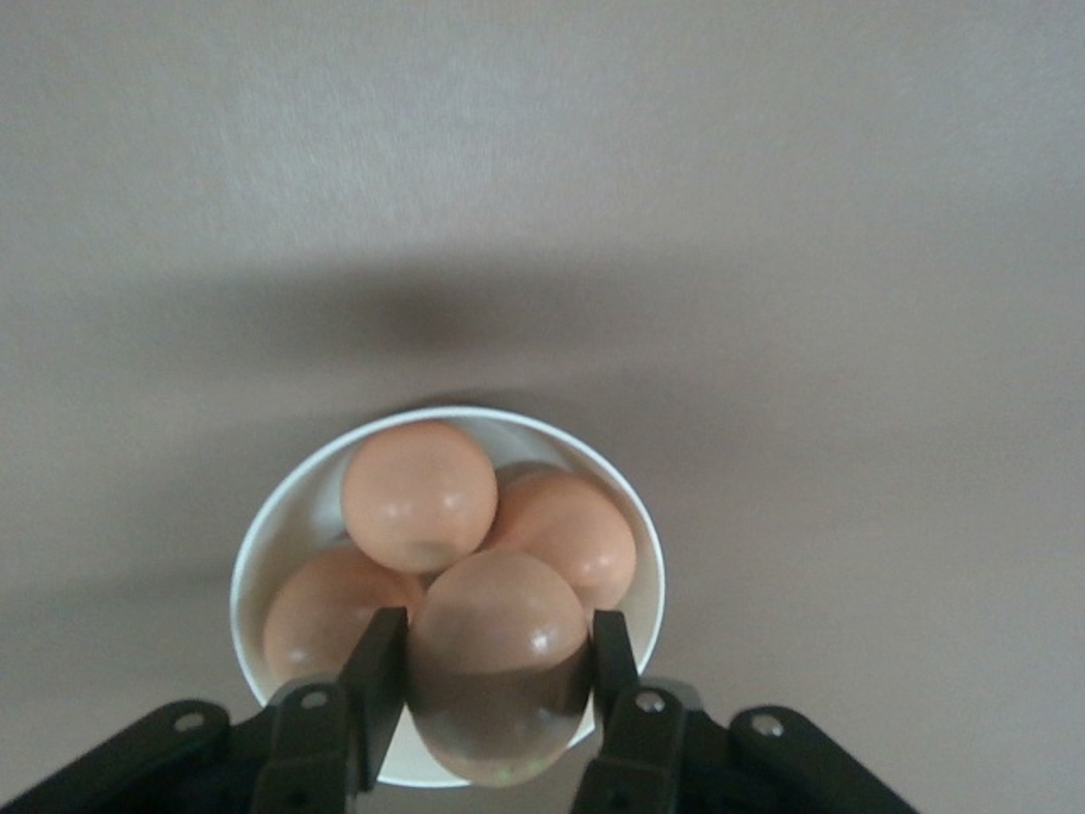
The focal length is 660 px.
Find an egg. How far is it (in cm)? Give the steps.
Position in the image: (419, 482)
Opposite edges: (341, 496), (495, 496)
Apparent size = 495 − 341 = 154 px
True size ≈ 4.0 cm
Depth = focal length × true size ÷ apparent size = 660 × 4.0 ÷ 154 = 17.1 cm
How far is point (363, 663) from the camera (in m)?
0.13
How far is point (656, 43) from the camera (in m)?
0.19
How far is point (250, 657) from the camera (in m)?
0.18
